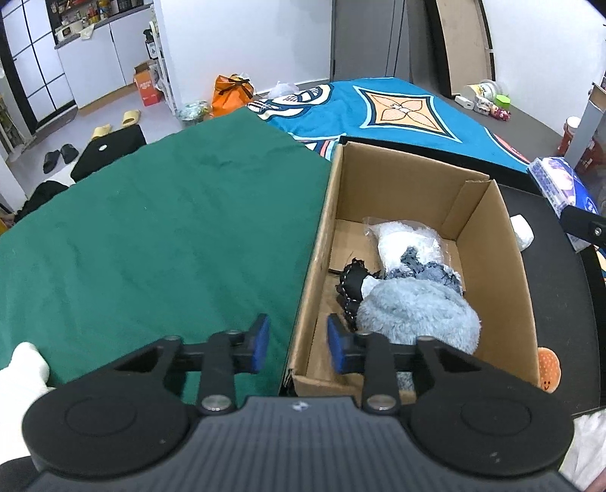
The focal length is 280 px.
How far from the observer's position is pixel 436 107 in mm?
472

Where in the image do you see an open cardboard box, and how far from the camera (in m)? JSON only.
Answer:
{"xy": [488, 212], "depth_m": 0.210}

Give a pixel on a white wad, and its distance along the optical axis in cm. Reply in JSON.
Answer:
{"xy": [522, 233], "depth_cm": 25.1}

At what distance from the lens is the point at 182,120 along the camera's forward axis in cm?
109.5

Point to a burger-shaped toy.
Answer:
[547,368]

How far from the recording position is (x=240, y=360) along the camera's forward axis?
0.307 feet

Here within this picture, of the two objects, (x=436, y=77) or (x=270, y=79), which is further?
(x=270, y=79)

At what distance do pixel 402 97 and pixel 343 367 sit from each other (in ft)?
1.908

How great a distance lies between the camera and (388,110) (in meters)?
0.464

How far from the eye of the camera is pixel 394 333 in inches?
5.76

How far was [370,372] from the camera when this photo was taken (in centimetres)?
7.3

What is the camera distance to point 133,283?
0.273 metres

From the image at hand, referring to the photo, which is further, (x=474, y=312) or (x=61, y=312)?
(x=61, y=312)

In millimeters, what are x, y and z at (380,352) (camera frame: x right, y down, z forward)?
(26, 32, 85)

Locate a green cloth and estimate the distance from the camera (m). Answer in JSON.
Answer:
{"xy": [151, 227], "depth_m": 0.319}

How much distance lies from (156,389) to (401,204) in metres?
0.256

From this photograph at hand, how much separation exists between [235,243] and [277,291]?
0.076 m

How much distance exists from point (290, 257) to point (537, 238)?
1.091 feet

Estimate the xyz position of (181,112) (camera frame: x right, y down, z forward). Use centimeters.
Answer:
(-53.3, -64.0, 109.3)

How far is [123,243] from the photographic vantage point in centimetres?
30.5

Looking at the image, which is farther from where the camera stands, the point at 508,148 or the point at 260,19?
the point at 260,19
